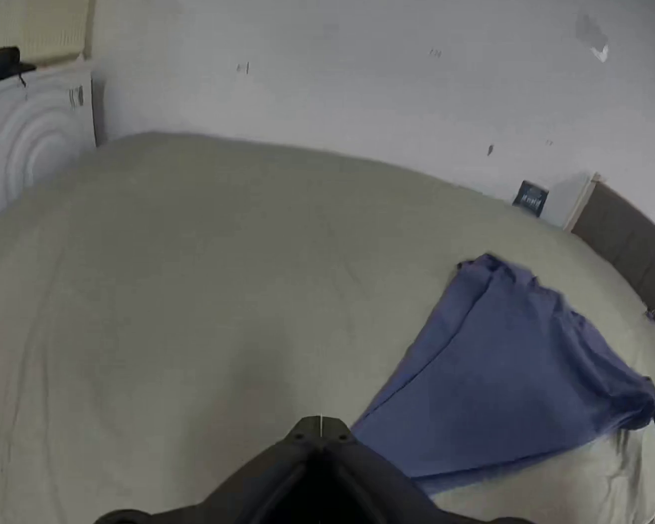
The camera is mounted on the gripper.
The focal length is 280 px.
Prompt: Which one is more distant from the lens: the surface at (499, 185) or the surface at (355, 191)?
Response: The surface at (499, 185), I'd say.

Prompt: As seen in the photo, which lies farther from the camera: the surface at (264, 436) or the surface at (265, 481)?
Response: I'd go with the surface at (264, 436).

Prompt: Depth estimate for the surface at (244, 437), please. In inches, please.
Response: Depth: 7.3 in.

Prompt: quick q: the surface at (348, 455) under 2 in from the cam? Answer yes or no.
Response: No

